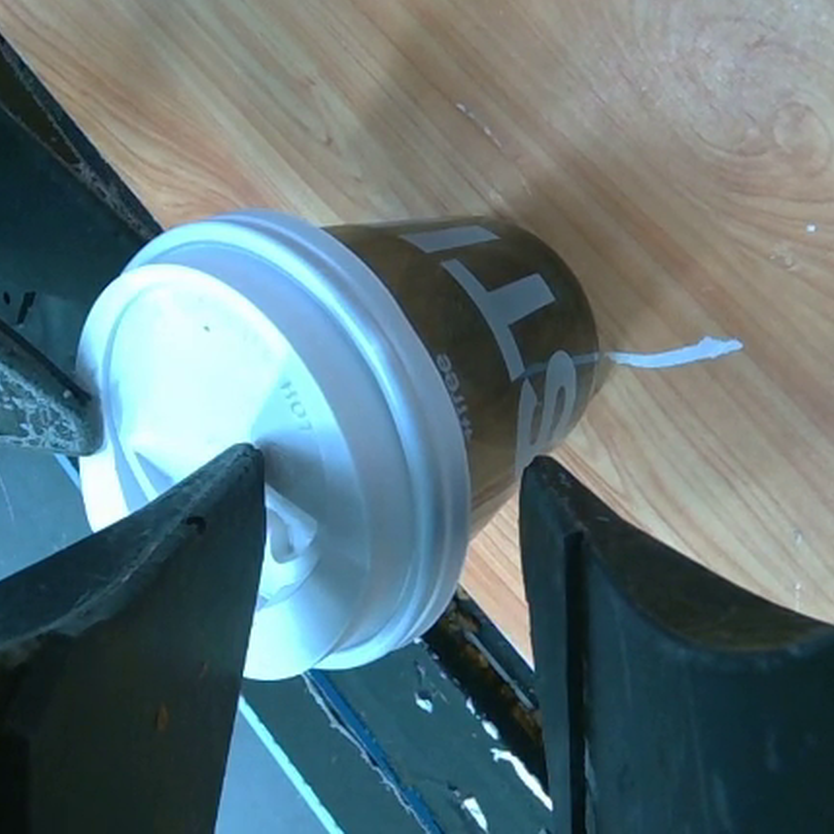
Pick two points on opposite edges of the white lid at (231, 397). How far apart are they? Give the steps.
Physical size ≈ 8.1 cm
Opposite edges: (113, 282), (444, 605)
Size in pixels = √((444 - 113)² + (605 - 282)²) = 462 px
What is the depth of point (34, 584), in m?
0.085
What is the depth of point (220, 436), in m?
0.145
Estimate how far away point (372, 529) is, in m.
0.129
